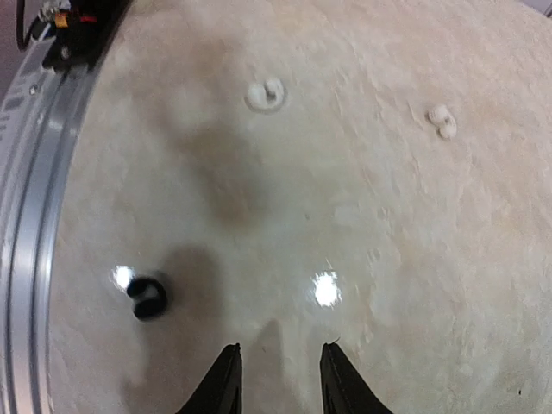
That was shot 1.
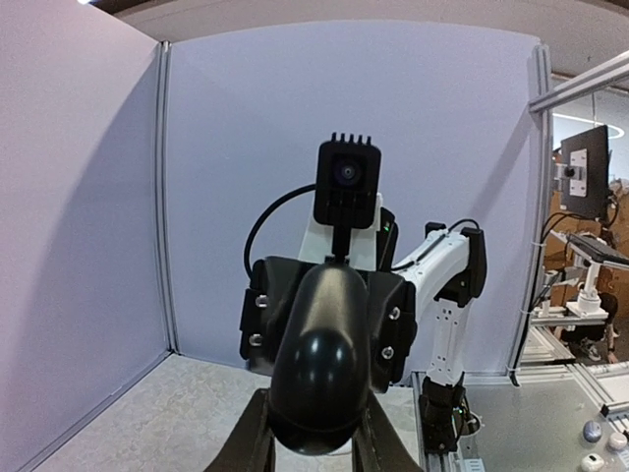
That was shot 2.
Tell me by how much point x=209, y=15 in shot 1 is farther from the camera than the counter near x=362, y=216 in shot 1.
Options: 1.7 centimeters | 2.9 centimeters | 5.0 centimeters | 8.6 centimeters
5.0 centimeters
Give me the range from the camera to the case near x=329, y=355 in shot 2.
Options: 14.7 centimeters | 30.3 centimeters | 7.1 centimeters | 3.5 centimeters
7.1 centimeters
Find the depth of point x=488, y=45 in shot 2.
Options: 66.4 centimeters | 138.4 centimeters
66.4 centimeters
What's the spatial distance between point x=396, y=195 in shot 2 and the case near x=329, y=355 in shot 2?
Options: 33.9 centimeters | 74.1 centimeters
74.1 centimeters
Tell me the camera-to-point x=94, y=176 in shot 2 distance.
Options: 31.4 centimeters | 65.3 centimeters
65.3 centimeters
